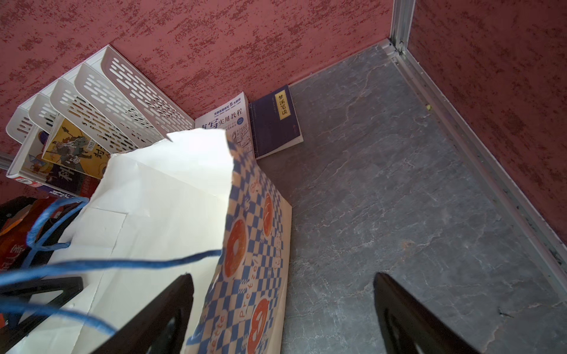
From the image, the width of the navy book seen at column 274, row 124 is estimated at 5.1 inches.
